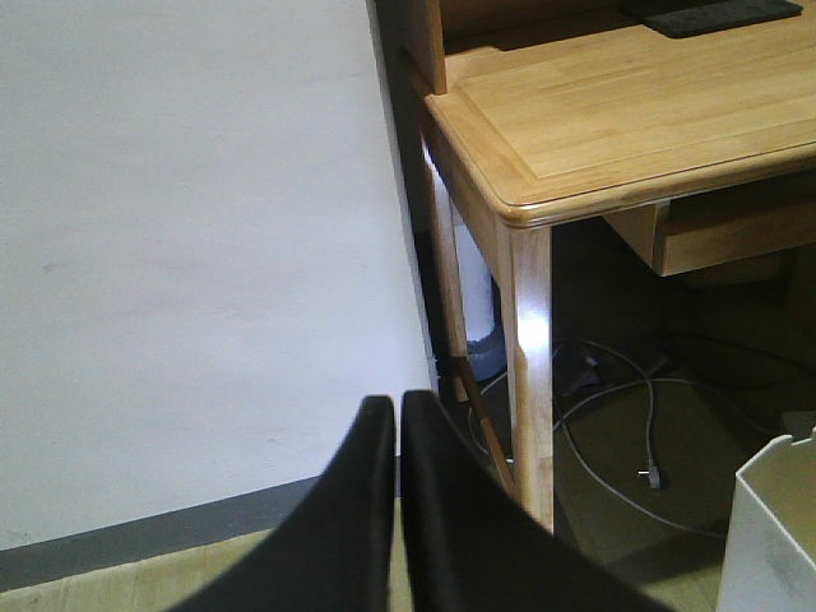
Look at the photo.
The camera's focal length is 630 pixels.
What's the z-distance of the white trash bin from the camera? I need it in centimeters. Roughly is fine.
59
